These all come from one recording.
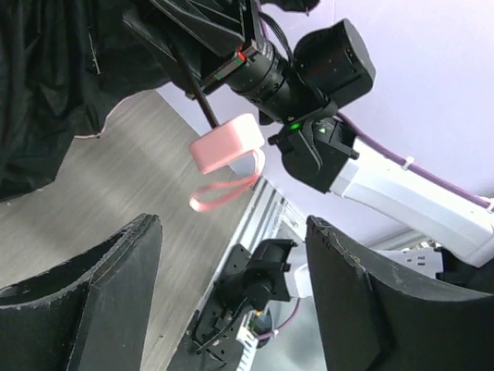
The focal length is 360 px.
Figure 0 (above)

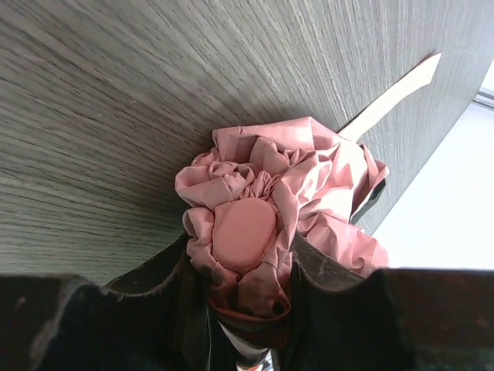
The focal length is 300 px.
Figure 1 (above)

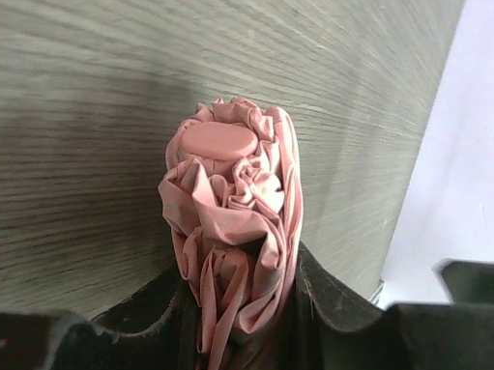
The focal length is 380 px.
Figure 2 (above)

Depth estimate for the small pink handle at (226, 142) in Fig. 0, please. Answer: approx. 23.8 cm
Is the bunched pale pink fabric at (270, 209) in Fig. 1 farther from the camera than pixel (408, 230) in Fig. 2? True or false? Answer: false
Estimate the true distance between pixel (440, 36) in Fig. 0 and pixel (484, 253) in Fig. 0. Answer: approx. 36.5 cm
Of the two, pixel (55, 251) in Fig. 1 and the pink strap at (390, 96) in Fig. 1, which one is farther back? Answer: the pink strap at (390, 96) in Fig. 1
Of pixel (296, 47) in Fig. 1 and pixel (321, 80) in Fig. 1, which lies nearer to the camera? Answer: pixel (296, 47) in Fig. 1
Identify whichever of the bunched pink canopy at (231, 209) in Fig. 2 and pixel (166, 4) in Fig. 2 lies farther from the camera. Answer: pixel (166, 4) in Fig. 2
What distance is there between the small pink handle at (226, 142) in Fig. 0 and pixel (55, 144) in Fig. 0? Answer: approx. 29.6 cm
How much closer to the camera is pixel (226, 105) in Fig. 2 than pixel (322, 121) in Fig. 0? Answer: 26.2 cm
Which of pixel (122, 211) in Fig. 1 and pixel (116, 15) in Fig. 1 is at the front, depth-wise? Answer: pixel (116, 15) in Fig. 1
